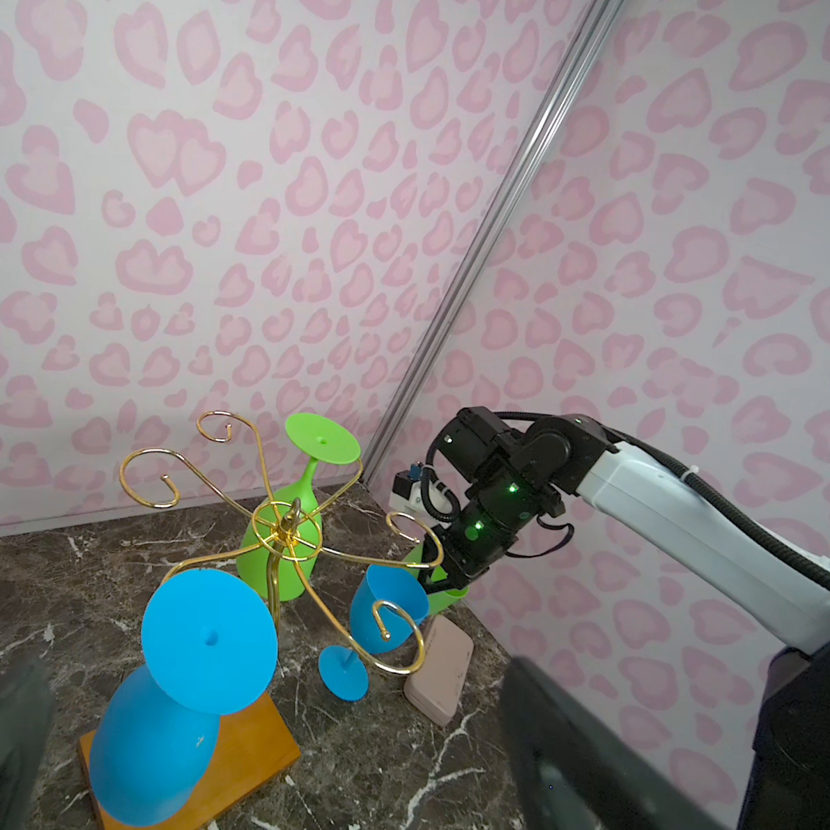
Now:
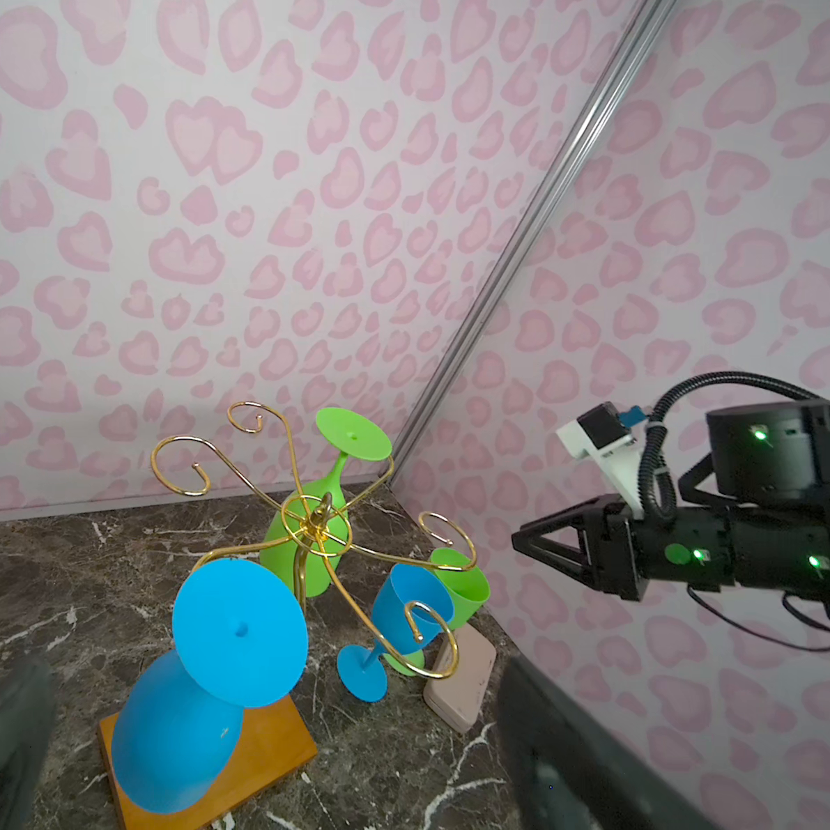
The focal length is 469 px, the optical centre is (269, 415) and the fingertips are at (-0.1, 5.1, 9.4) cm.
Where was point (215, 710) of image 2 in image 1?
[190, 720]
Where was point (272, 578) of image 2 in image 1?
[241, 586]
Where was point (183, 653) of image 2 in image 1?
[152, 666]
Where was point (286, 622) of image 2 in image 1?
[254, 629]
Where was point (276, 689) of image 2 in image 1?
[246, 696]
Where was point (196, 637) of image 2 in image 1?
[165, 649]
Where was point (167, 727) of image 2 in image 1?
[144, 739]
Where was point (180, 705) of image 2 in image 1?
[156, 717]
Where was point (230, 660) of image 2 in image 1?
[199, 670]
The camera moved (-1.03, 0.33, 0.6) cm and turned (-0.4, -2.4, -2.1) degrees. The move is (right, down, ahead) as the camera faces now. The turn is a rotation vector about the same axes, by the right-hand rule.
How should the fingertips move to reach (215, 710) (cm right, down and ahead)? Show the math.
Same point in image 1: (190, 720)
Lens distortion: small
Corrected for the turn = (190, 720) rotated by (0.4, 2.4, 2.1) degrees = (199, 711)
Shift in x = 199 - 215 = -16 px
Pixels from centre = 199 - 269 = -70 px
Depth = (focal length * move right - pixels from centre * move ahead) / shift = (469 * (-1.03) - (-70) * 0.6) / (-16) = (-483.07 - (-42)) / (-16) = -441.07 / (-16) = 27.6 cm
Right of the camera ~ -3.2 cm
Down from the camera ~ 16.2 cm
Offset = (right, down, depth) - fingertips = (-3.2, 16.2, 27.6) - (-0.1, 5.1, 9.4) = (-3.1, 11.1, 18.2) cm
Would closing now pinch that exact spot? no
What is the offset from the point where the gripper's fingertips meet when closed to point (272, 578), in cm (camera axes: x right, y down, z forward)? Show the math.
Same point in image 1: (241, 586)
Lens distortion: small
Corrected for the turn = (241, 586) rotated by (0.4, 2.4, 2.1) degrees = (255, 581)
Shift in x = 255 - 272 = -17 px
Pixels from centre = 255 - 269 = -14 px
Depth = (focal length * move right - pixels from centre * move ahead) / shift = (469 * (-1.03) - (-14) * 0.6) / (-17) = (-483.07 - (-8.4)) / (-17) = -474.67 / (-17) = 27.9 cm
Right of the camera ~ 0.1 cm
Down from the camera ~ 9.1 cm
Offset = (right, down, depth) - fingertips = (0.1, 9.1, 27.9) - (-0.1, 5.1, 9.4) = (0.2, 4.0, 18.5) cm
Would closing now pinch that exact spot? no
